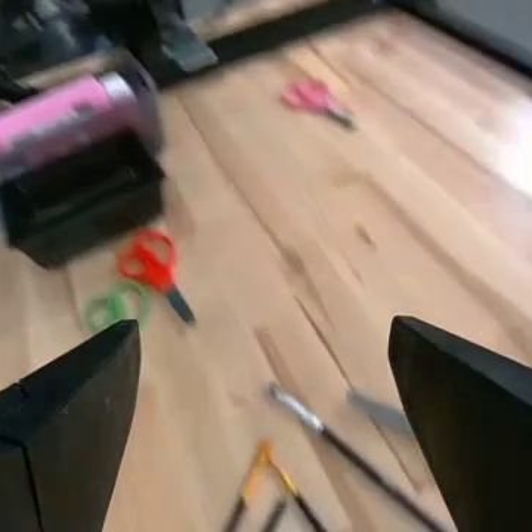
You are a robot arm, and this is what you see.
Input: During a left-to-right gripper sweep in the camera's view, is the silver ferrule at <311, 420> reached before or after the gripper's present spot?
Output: after
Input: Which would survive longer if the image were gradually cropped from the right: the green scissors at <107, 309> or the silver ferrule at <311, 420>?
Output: the green scissors
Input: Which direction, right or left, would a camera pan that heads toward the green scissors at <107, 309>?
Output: left
